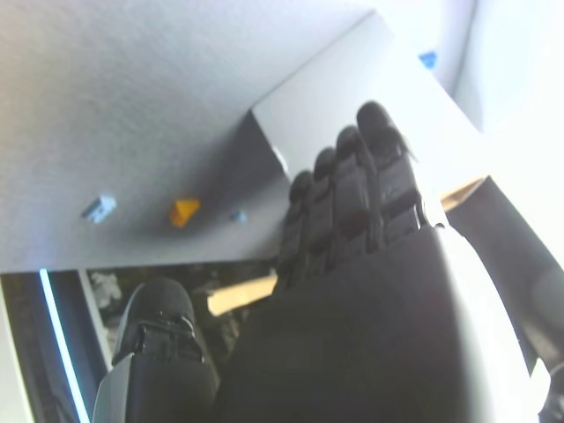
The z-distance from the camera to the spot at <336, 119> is 25cm.
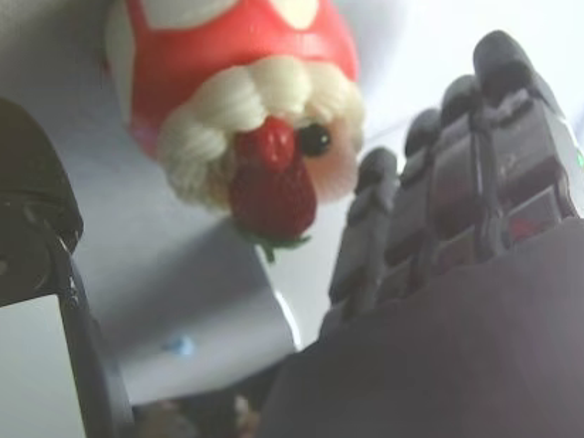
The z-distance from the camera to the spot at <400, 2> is 16cm.
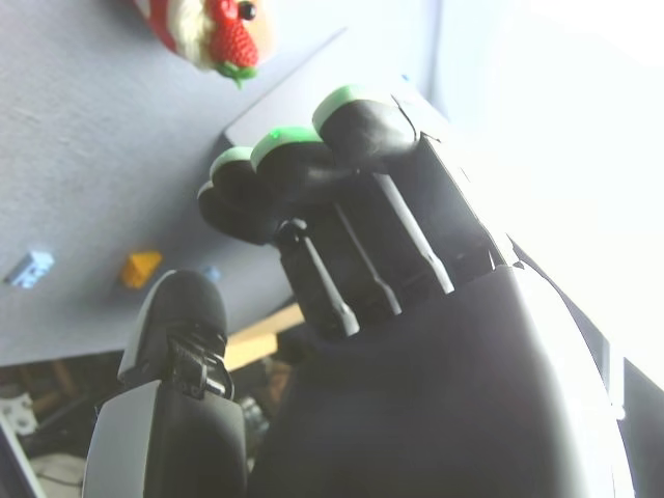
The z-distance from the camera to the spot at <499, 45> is 35cm.
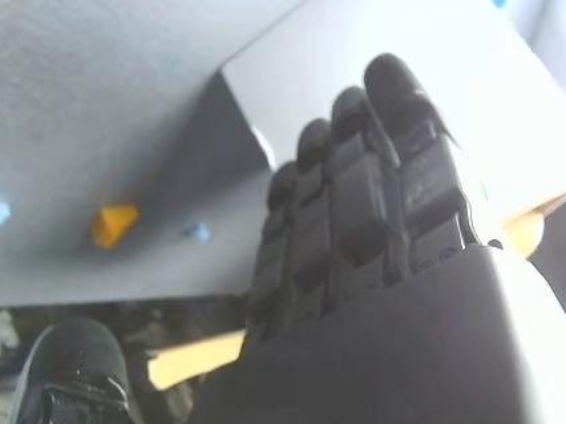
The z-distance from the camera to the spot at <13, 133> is 26cm.
